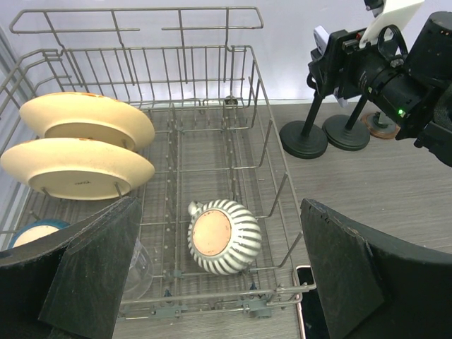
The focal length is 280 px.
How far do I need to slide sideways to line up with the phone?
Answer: right by 129 mm
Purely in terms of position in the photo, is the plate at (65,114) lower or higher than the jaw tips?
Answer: higher
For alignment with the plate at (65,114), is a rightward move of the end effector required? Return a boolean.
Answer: false
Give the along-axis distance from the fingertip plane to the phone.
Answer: 10 mm
